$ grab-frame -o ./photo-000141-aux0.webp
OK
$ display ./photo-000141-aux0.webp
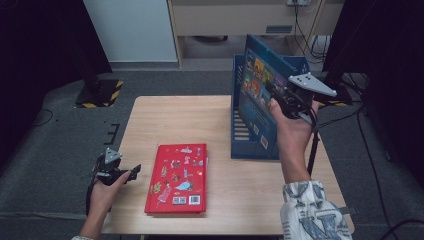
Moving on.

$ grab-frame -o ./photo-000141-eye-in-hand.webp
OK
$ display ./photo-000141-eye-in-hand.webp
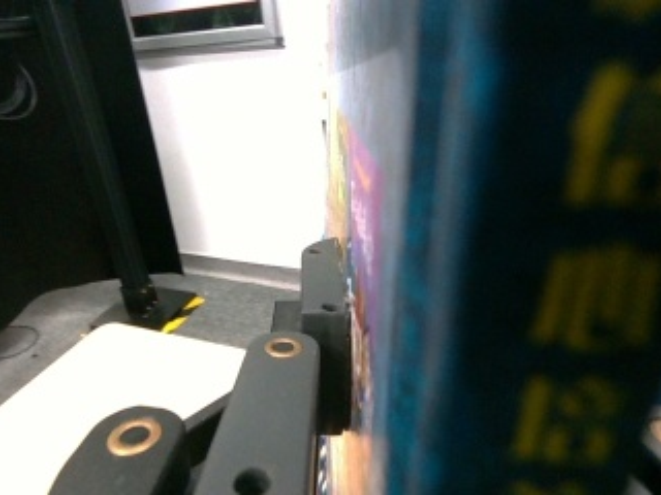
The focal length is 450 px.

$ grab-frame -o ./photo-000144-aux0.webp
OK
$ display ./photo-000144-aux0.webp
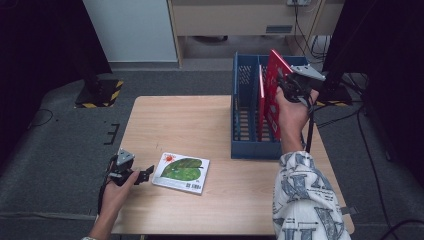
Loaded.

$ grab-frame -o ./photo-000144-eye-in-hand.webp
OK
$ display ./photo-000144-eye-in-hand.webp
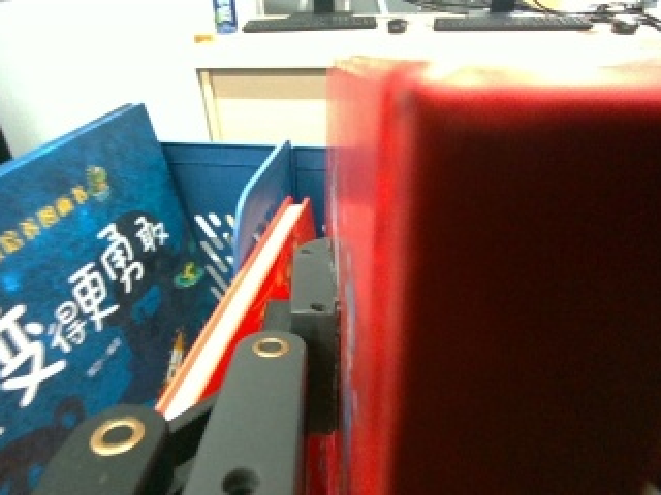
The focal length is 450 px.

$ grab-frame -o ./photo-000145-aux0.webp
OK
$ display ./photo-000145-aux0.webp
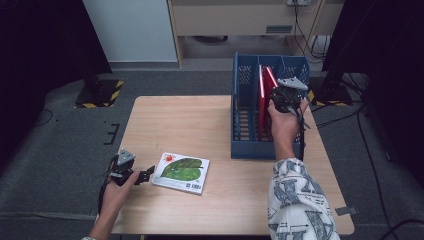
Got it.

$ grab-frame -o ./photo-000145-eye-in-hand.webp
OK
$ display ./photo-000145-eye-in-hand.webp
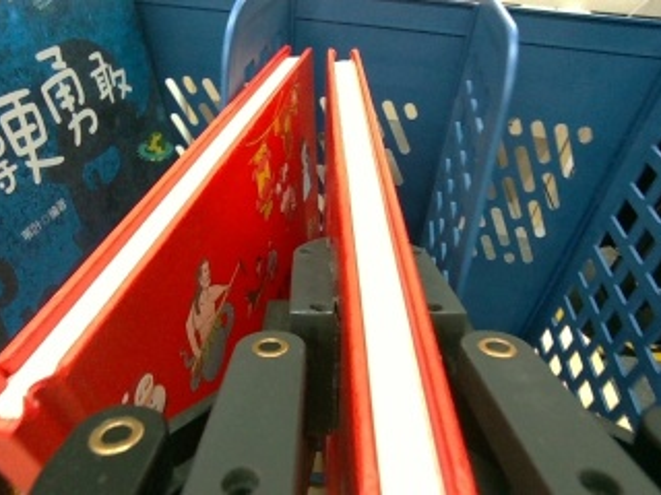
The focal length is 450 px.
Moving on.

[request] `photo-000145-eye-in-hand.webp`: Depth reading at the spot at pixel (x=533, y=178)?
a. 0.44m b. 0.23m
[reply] b
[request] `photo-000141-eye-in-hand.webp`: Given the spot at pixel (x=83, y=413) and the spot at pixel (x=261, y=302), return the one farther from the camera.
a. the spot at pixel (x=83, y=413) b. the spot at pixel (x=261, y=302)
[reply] b
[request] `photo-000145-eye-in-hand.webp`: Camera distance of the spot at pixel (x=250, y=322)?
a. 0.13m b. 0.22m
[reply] a
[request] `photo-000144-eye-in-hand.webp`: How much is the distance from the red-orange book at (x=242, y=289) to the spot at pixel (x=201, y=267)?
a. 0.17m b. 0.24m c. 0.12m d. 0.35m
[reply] c
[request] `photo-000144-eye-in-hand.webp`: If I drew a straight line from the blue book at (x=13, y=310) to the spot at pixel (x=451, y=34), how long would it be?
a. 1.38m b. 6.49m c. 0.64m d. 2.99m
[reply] a
